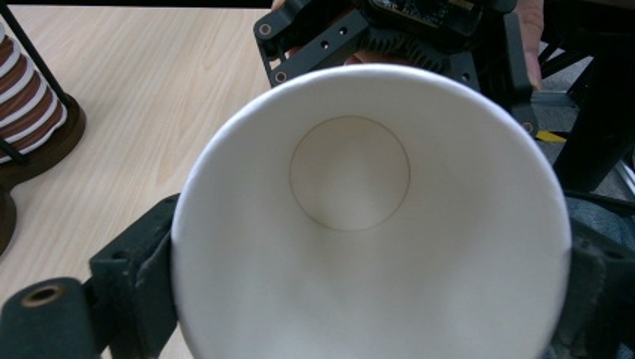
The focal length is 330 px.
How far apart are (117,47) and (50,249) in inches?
9.58

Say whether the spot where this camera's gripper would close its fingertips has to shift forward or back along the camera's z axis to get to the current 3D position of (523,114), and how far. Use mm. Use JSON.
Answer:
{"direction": "forward", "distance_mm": 20}

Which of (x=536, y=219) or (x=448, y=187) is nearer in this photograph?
(x=536, y=219)

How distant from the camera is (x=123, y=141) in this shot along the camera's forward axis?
278 mm

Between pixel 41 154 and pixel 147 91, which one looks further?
pixel 147 91

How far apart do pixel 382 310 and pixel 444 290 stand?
1.8 cm

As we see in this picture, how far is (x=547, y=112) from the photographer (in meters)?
1.14

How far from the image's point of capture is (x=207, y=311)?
73 millimetres

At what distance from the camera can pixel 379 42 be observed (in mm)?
141

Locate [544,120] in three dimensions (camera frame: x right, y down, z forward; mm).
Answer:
(784, -206, 1113)

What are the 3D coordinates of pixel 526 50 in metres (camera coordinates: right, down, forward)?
(0.091, -0.057, 0.141)

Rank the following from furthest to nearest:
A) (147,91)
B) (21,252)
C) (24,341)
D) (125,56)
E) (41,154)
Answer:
1. (125,56)
2. (147,91)
3. (41,154)
4. (21,252)
5. (24,341)

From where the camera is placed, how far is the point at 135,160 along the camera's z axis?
0.27 m

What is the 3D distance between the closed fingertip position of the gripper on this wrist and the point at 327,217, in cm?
0.9

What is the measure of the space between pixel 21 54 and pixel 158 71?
113mm

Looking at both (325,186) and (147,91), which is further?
(147,91)

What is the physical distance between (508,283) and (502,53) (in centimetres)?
10.5

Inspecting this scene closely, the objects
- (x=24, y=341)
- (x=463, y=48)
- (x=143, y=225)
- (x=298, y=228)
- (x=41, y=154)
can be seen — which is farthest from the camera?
(x=41, y=154)

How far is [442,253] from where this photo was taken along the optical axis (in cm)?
9.1

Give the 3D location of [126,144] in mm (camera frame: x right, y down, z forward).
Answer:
(-163, -30, 276)

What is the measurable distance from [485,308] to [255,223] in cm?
6.2

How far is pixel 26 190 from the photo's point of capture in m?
0.25

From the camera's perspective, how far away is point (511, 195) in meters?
0.07

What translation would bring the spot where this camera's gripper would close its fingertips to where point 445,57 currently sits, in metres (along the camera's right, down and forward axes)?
(0.046, -0.061, 0.027)

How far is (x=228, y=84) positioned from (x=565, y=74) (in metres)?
1.44

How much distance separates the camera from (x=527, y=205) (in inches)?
2.61

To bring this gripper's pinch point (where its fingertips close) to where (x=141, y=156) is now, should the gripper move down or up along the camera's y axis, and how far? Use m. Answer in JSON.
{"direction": "up", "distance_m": 0.027}
